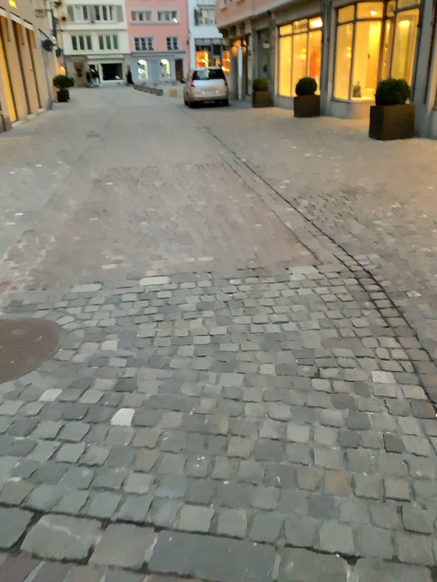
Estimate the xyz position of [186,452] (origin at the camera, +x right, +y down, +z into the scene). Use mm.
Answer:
(-116, 633, 1822)

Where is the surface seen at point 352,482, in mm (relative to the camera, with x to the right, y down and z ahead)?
(464, 678, 1658)

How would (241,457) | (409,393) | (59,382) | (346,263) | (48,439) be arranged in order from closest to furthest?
(241,457)
(48,439)
(409,393)
(59,382)
(346,263)

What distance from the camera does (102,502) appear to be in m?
1.61

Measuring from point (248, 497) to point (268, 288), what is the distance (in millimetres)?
1780

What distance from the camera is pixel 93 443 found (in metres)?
1.88

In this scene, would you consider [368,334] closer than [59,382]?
No

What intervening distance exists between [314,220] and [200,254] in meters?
1.34

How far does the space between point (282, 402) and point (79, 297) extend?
67.4 inches

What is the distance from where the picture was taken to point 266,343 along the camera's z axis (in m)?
2.58

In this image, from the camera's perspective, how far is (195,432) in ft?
6.34

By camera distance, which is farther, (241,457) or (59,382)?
(59,382)

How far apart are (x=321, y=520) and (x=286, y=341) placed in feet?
3.85

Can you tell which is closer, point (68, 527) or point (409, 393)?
point (68, 527)

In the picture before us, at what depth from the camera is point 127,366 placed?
2406 millimetres

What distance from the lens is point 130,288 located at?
3326 millimetres

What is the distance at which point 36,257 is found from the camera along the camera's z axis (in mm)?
4125

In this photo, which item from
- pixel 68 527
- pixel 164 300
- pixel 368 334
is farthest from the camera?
pixel 164 300

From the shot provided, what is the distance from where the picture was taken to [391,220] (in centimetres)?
451

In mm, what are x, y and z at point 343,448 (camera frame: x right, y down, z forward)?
(474, 614, 1817)

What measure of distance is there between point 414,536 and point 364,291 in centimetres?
190

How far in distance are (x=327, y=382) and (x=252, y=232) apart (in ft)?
7.92

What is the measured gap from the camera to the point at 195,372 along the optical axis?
7.64 feet
